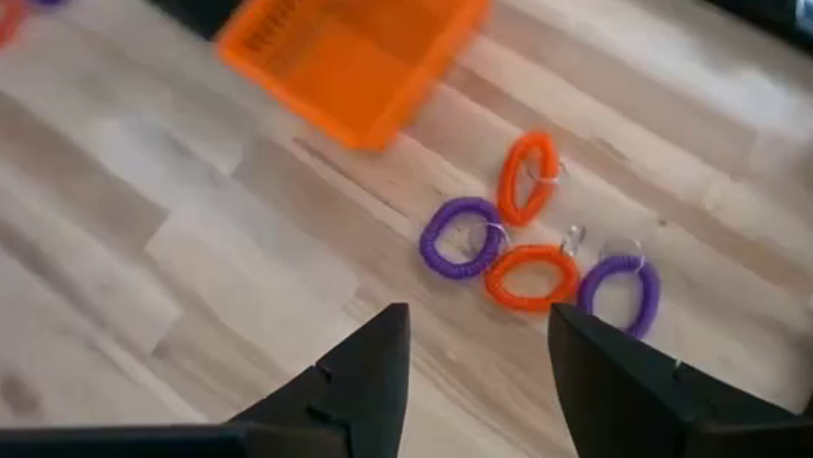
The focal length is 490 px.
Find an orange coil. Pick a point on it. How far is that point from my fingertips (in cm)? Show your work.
Where the fingertips would meet: at (487, 322), depth ≈ 10.9 cm
Orange coil: at (526, 253), depth ≈ 30.1 cm
Forward = object depth − fingertip depth = 30.1 − 10.9 = 19.2 cm
Right of the fingertips ≈ 4.3 cm
Down from the fingertips ≈ -1.0 cm
Distance = √(forward² + right² + down²) = √(19.2² + 4.3² + (-1.0)²) = 19.7 cm
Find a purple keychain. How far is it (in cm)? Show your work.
Location: (467, 205)
Opposite edges: (440, 274), (488, 201)
Size in the image = √((488 − 440)² + (274 − 201)²) = 87 px
Physical size ≈ 5.6 cm
Distance from the camera = focal length × physical size / size in the image = 490 × 5.6 / 87 = 31.5 cm
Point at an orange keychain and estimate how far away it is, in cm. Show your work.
Location: (537, 143)
Opposite edges: (507, 221), (549, 136)
Size in the image = √((549 − 507)² + (221 − 136)²) = 95 px
Physical size ≈ 6.2 cm
Distance from the camera = focal length × physical size / size in the image = 490 × 6.2 / 95 = 32.0 cm
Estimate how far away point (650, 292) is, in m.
0.293
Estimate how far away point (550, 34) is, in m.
0.326
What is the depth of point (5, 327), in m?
0.324
